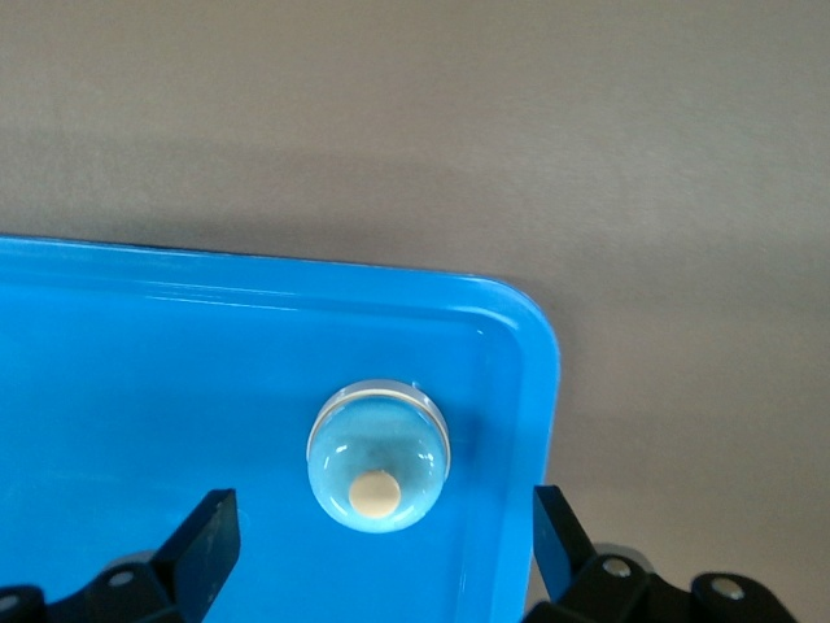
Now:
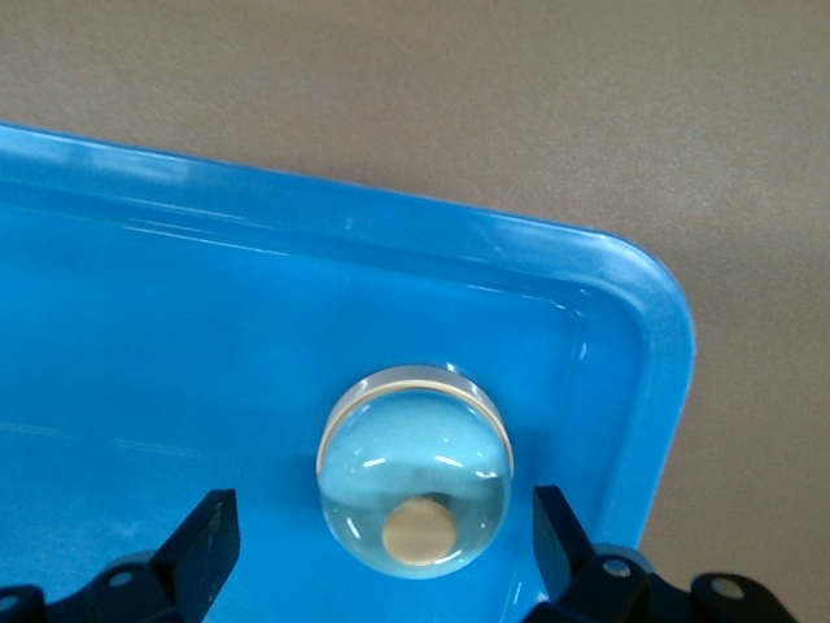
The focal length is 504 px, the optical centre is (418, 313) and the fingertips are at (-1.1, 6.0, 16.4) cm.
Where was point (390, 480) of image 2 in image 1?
[353, 461]
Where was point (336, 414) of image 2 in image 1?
[320, 416]
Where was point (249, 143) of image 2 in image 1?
[243, 233]
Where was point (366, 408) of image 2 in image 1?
[338, 411]
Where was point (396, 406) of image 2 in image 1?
[357, 409]
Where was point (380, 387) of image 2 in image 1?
[347, 396]
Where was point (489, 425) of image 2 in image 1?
[424, 417]
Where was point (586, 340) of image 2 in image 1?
[490, 351]
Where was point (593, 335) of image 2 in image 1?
[493, 347]
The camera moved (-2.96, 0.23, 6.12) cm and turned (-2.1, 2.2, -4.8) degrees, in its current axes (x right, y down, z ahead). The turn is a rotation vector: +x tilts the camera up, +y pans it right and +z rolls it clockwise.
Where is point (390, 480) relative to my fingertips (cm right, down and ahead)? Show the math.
Same point in image 1: (353, 461)
Lens distortion: small
With the camera's turn undone = (353, 461) rotated by (2.1, -2.2, 4.8) degrees = (323, 435)
Parallax in x = 323 - 390 = -67 px
Pixels from centre = 323 - 418 = -95 px
Depth = (focal length · move right - pixels from centre · move ahead) / parallax = (504 · (-2.96) - (-95) · 6.12) / (-67) = (-1491.84 - (-581.4)) / (-67) = -910.44 / (-67) = 13.6 cm
Right of the camera = (x - centre x) · depth / focal length = (390 - 418) · 13.6 / 504 = -0.8 cm
Down from the camera = (y - centre y) · depth / focal length = (480 - 313) · 13.6 / 504 = 4.5 cm
From the fingertips = (right, down, depth) - fingertips = (-0.8, 4.5, 13.6) - (-1.1, 6.0, 16.4) = (0.3, -1.5, -2.8) cm
Would closing now pinch that exact spot? maybe
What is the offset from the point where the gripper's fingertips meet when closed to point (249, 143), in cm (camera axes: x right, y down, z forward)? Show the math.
Same point in image 1: (243, 233)
Lens distortion: small
With the camera's turn undone = (243, 233) rotated by (2.1, -2.2, 4.8) degrees = (228, 197)
Parallax in y = 197 - 143 = 54 px
Pixels from centre = 197 - 313 = -116 px
Depth = (focal length · move down - pixels from centre · move ahead) / parallax = (504 · 0.23 - (-116) · 6.12) / 54 = (115.92 - (-709.92)) / 54 = 825.84 / 54 = 15.3 cm
Right of the camera = (x - centre x) · depth / focal length = (249 - 418) · 15.3 / 504 = -5.1 cm
Down from the camera = (y - centre y) · depth / focal length = (143 - 313) · 15.3 / 504 = -5.2 cm
From the fingertips = (right, down, depth) - fingertips = (-5.1, -5.2, 15.3) - (-1.1, 6.0, 16.4) = (-4.0, -11.2, -1.1) cm
Would closing now pinch that exact spot? no
